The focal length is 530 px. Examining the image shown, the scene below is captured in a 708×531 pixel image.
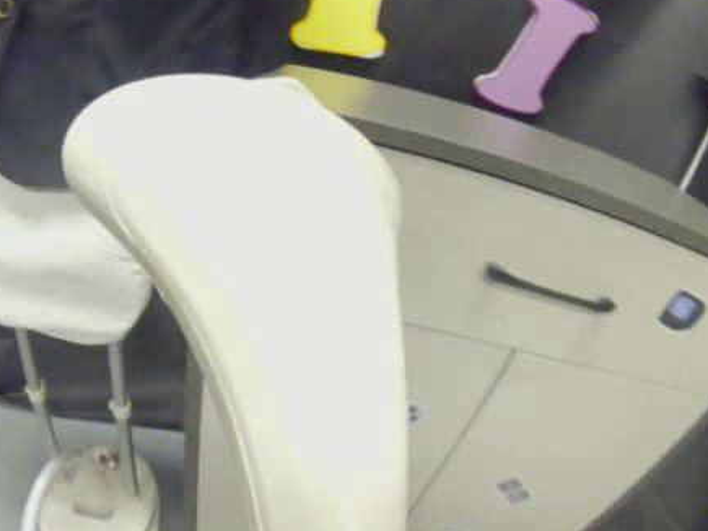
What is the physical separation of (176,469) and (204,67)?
3.931ft

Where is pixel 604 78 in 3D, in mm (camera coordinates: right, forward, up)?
(471, 896, 438)

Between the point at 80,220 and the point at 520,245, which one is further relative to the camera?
the point at 80,220

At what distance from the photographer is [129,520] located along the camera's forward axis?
0.848 meters

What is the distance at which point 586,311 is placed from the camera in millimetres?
408

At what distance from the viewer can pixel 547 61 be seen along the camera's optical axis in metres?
0.888

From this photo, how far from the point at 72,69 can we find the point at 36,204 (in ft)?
0.455

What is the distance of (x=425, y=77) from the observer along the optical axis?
896 millimetres

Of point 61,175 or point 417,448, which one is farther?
point 417,448

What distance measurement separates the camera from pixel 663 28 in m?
0.815

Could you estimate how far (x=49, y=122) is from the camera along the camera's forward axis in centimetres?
38.2

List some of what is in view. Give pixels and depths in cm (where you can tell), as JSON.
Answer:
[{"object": "white mannequin torso", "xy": [2, 248], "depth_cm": 41.2}, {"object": "grey cabinet", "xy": [588, 303], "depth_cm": 39.5}, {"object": "garment steamer", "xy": [277, 386]}]

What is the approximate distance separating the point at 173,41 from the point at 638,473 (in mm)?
710

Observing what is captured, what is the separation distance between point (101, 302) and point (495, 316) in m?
0.350

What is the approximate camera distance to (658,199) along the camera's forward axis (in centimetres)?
44.5

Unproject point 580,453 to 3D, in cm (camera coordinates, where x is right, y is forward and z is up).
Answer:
(25.4, 51.8, -22.6)

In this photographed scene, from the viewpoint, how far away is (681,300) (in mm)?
395

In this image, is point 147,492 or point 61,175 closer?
point 61,175
